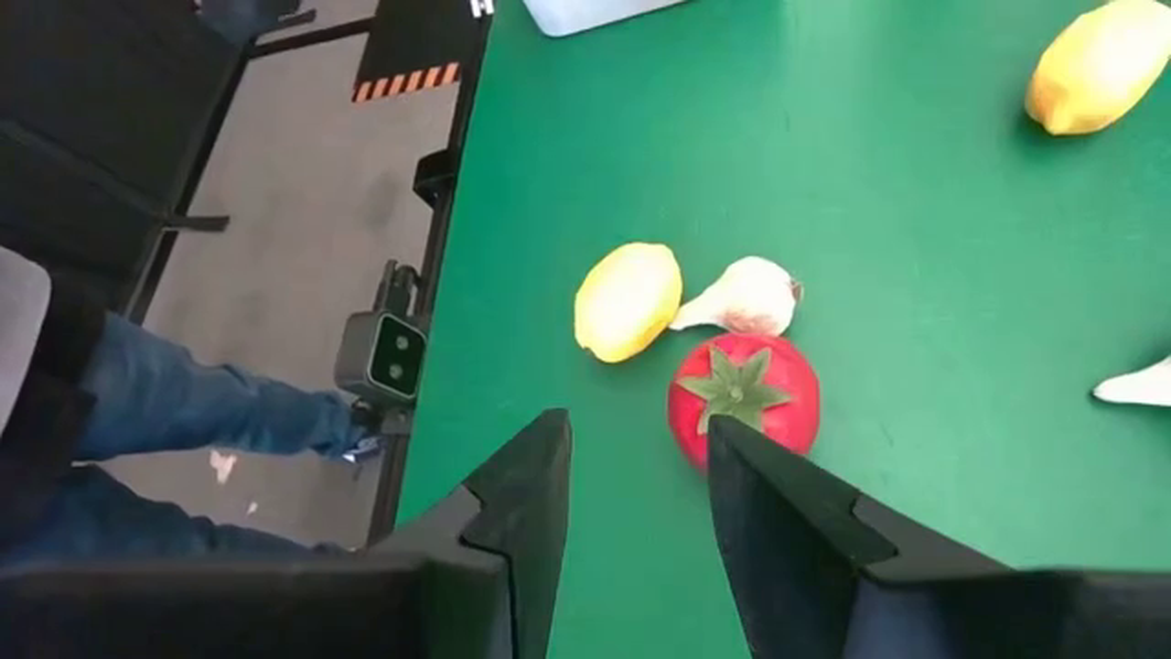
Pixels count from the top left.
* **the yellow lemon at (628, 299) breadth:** 6.6 cm
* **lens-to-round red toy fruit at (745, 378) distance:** 24.8 cm
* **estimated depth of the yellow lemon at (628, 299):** 30.0 cm
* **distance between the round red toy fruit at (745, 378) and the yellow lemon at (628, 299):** 7.8 cm
